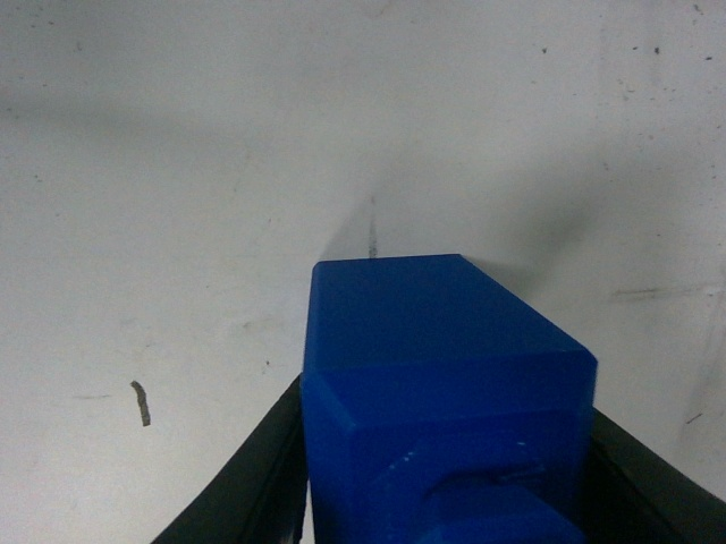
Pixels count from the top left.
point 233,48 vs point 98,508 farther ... Point 98,508.
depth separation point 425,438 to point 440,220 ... 7.1cm.
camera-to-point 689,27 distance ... 13.1cm.
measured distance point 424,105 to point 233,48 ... 5.4cm.
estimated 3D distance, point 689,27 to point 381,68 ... 9.2cm.
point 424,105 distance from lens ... 12.7cm.
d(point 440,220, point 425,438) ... 8.3cm.
